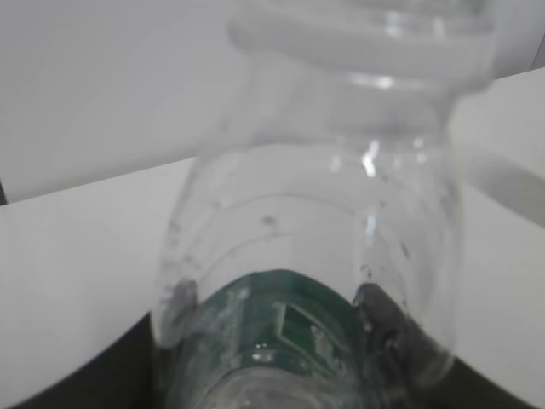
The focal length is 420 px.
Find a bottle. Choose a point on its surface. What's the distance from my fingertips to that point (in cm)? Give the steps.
Where the fingertips would meet: at (280, 301), depth ≈ 12.0 cm
Bottle: at (286, 204), depth ≈ 29.7 cm
Ahead = object depth - fingertip depth = 29.7 - 12.0 = 17.7 cm
Right of the fingertips ≈ 0.8 cm
Down from the fingertips ≈ -2.2 cm
Straight-line distance = √(ahead² + right² + down²) = √(17.7² + 0.8² + (-2.2)²) = 17.9 cm
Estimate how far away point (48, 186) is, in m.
0.28
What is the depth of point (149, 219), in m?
0.26
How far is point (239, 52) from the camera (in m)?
0.32
